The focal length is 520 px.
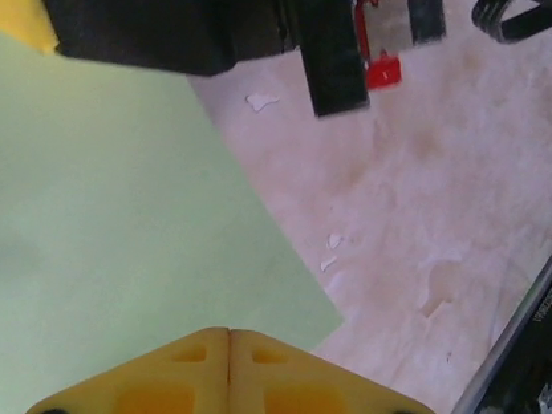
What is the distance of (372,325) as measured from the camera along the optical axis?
25.5cm

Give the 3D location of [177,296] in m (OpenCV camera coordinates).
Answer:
(-0.033, 0.030, 0.174)

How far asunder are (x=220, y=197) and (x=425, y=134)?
13.9 centimetres

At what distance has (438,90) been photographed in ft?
0.933

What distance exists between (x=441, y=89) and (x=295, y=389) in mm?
244

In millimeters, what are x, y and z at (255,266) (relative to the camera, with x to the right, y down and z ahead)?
(-8, 22, 198)

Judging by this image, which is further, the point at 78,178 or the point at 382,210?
the point at 382,210

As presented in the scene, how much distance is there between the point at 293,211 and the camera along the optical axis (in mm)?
211

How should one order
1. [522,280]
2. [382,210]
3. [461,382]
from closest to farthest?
[382,210] < [461,382] < [522,280]

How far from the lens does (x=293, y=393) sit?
7.5 cm

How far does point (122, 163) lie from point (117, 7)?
6.6 cm

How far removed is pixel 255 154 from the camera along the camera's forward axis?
7.63 inches

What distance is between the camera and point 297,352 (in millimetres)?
84

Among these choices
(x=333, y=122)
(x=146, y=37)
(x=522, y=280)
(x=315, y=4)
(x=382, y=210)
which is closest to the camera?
(x=315, y=4)

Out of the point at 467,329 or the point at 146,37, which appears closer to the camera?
the point at 146,37

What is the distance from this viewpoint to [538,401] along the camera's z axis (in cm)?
37.7

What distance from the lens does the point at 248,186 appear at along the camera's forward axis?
19.3 centimetres

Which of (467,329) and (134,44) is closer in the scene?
(134,44)

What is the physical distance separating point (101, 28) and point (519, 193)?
0.334m

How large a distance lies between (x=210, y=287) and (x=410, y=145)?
137 mm

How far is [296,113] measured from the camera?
0.208 m

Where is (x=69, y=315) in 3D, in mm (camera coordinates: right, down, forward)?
(-59, 31, 147)
